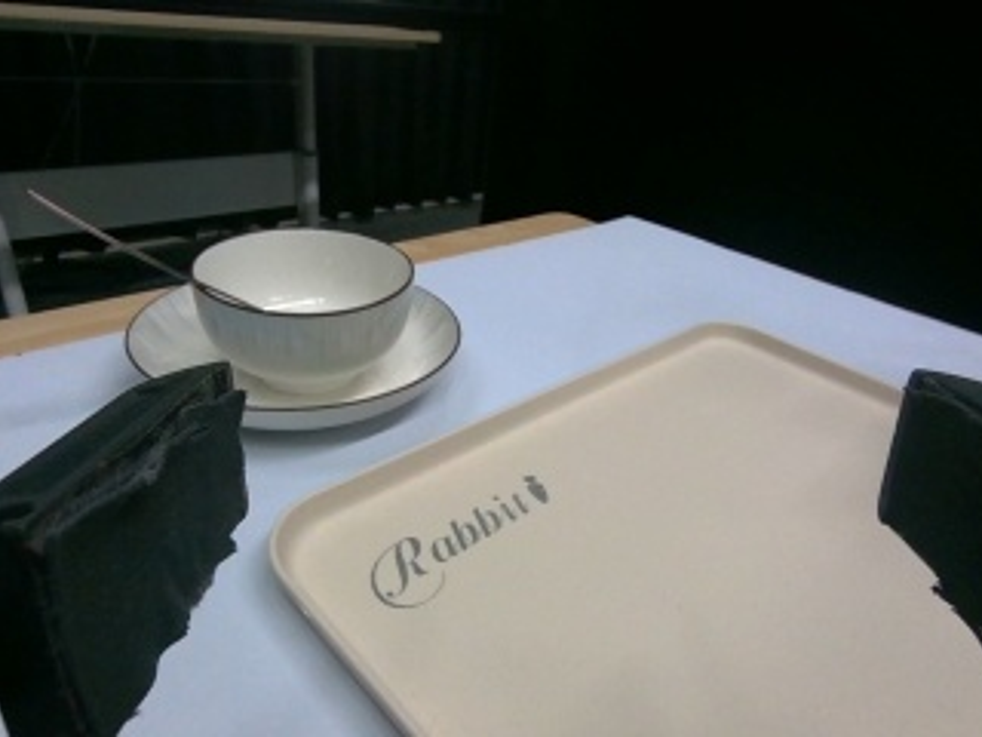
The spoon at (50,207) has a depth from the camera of 152 cm.
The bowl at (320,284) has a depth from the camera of 40 cm.
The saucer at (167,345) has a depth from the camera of 37 cm.
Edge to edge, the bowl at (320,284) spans 10 cm.
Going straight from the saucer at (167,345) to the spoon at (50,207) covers 147 cm.
